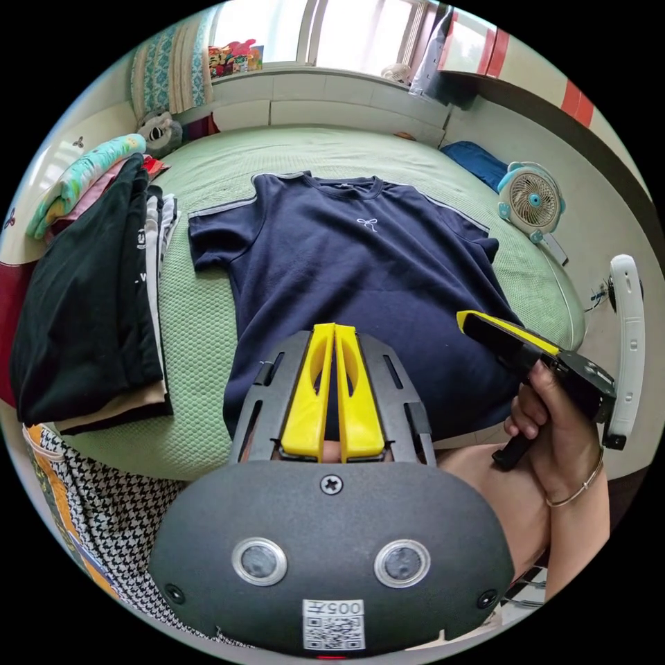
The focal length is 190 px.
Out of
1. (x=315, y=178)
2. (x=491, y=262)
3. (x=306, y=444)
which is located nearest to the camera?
(x=306, y=444)

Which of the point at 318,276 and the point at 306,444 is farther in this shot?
the point at 318,276

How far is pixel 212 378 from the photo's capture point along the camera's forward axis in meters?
0.239

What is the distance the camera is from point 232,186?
0.390 metres

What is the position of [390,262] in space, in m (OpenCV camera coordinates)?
(0.098, -0.137, 0.327)

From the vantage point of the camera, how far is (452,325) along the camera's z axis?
0.288 m

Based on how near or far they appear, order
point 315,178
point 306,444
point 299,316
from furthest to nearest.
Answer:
point 315,178 → point 299,316 → point 306,444

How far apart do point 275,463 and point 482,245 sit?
0.526m

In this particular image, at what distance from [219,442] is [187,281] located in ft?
0.859

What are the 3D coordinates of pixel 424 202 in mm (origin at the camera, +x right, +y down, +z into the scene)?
(226, -345, 394)

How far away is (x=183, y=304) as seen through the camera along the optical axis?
25.7 centimetres

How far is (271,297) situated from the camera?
0.886 ft

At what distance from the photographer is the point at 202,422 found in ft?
0.713

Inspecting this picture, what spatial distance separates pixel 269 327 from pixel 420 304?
0.239m

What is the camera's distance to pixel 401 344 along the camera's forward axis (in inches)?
10.72

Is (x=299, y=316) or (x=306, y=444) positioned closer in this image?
(x=306, y=444)

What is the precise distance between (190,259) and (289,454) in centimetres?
38.1

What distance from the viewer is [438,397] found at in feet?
0.861

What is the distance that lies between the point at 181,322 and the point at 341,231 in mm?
328

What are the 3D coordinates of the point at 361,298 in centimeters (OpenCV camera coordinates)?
(4.0, -6.2, 29.6)

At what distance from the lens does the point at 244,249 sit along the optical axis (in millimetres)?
291

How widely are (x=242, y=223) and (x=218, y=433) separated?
1.225 ft
